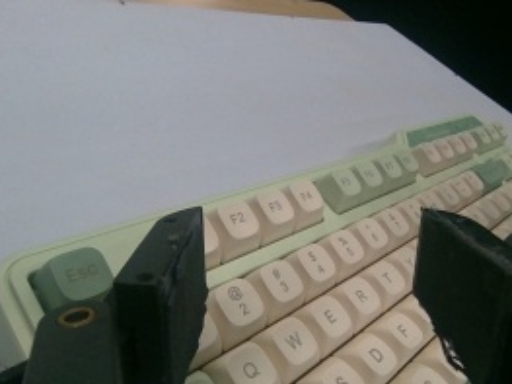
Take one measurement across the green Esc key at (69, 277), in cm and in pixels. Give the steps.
Real span: about 2.0 cm
Endpoints: (34, 287), (108, 268)
Span in the image = sqrt((108 - 34)^2 + (287 - 268)^2) = 76 px
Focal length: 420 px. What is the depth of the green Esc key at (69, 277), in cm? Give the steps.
Distance = focal length * real span / span in the image = 420 * 2.0 / 76 = 11.1 cm
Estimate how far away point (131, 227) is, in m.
0.138
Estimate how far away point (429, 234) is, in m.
0.098
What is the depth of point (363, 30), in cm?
51.5
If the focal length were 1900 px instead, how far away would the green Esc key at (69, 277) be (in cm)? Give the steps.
Distance = focal length * real span / span in the image = 1900 * 2.0 / 76 = 50.0 cm
